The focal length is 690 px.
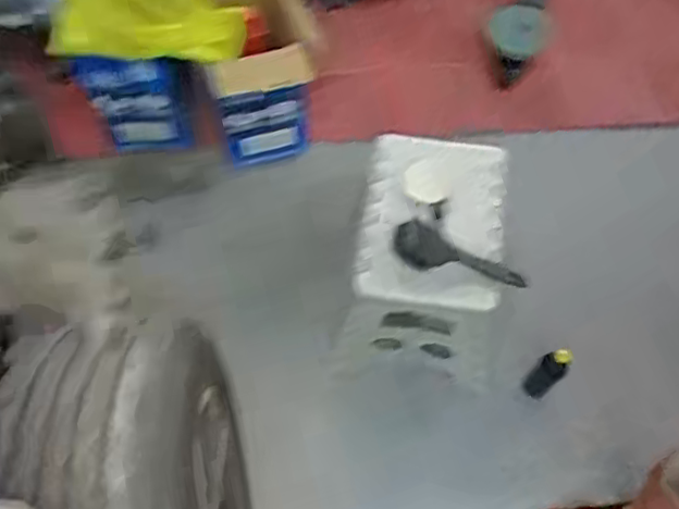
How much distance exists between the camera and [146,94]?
1.320 meters

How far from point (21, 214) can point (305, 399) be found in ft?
2.971

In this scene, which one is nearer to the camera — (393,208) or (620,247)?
(393,208)

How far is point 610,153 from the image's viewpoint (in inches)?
56.15

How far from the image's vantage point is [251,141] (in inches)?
55.35

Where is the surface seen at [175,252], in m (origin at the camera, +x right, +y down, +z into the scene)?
(-0.367, -0.004, 1.549)

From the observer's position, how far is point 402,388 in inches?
55.62

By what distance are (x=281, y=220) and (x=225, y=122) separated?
1.262ft

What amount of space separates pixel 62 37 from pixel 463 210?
2.908ft

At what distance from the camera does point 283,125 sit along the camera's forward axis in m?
1.405

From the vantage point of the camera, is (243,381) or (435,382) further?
(435,382)

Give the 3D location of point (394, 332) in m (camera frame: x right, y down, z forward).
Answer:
(0.094, 0.133, 1.179)

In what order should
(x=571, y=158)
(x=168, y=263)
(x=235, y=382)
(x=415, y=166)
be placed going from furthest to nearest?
(x=168, y=263) → (x=571, y=158) → (x=235, y=382) → (x=415, y=166)

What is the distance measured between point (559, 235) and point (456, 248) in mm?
453

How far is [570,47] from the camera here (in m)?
1.746

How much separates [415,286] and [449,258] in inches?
2.70

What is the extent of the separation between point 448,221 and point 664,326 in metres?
0.711

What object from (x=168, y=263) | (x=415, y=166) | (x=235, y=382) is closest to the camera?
(x=415, y=166)

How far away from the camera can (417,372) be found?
1410mm

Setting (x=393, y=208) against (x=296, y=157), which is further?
(x=296, y=157)

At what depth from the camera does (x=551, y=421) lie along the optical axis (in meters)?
1.489

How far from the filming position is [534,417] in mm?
1484

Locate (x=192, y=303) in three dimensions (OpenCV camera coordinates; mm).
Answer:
(-356, 119, 1669)
